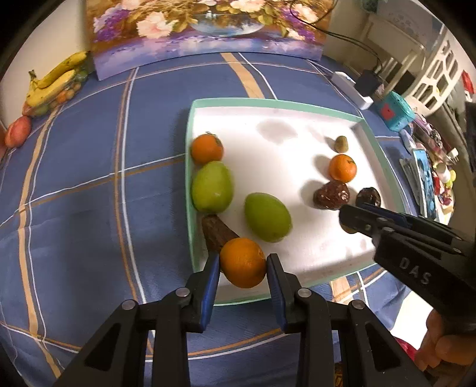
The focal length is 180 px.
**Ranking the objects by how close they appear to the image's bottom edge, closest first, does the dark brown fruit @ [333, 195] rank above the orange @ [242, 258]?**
no

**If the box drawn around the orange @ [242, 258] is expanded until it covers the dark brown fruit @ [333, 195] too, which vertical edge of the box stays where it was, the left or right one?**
left

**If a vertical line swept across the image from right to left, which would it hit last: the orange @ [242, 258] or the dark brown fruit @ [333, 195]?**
the orange

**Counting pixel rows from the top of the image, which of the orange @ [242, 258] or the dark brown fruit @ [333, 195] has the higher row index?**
the orange

